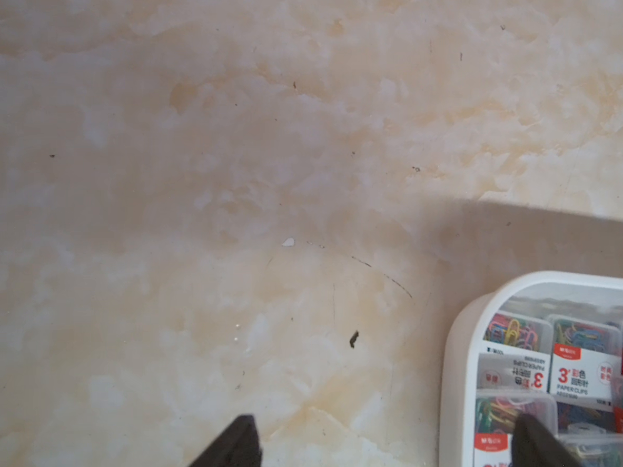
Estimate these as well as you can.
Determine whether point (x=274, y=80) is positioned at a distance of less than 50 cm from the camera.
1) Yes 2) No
1
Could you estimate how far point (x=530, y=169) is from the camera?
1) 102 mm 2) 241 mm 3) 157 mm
2
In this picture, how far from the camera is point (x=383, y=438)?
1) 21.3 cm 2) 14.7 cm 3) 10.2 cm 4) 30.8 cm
1
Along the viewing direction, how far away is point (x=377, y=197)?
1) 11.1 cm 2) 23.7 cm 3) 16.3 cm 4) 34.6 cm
2
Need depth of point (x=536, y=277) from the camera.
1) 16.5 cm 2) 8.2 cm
1
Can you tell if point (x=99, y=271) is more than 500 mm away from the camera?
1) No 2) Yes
1
